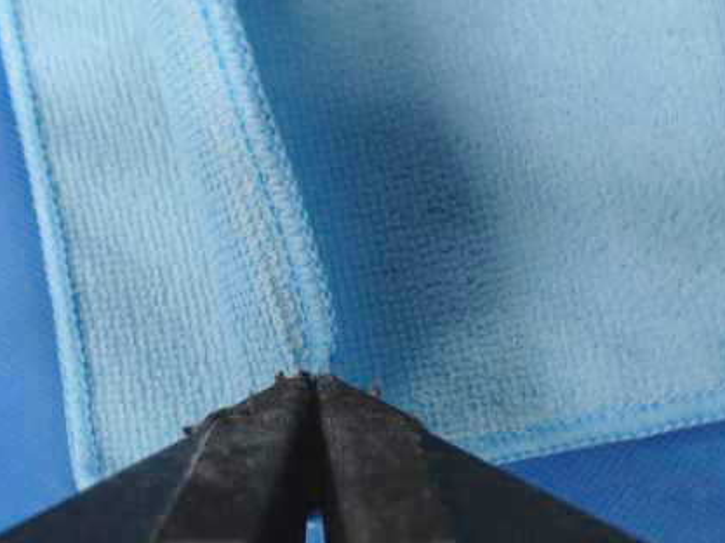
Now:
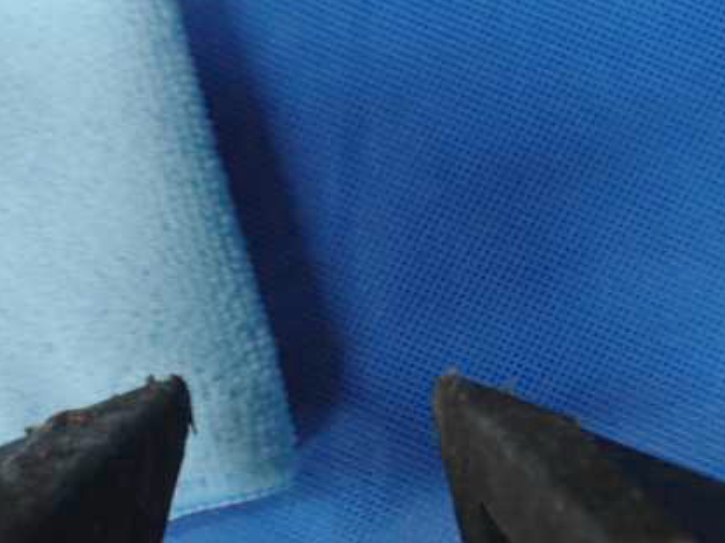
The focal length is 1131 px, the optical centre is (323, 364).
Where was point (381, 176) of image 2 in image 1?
out of view
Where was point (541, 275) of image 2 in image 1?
out of view
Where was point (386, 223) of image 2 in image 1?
out of view
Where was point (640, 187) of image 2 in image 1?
out of view
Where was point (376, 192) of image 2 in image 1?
out of view
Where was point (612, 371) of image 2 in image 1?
out of view
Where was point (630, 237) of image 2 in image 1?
out of view
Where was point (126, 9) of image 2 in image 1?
out of view
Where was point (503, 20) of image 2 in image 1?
out of view
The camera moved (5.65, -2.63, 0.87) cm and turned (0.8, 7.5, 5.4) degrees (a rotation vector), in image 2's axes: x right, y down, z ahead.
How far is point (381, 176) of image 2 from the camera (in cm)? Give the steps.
Same point in image 1: out of view, so can't triangulate
Estimated depth ≈ 18.9 cm
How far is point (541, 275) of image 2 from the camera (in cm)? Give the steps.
Same point in image 1: out of view, so can't triangulate
Estimated depth ≈ 18.8 cm
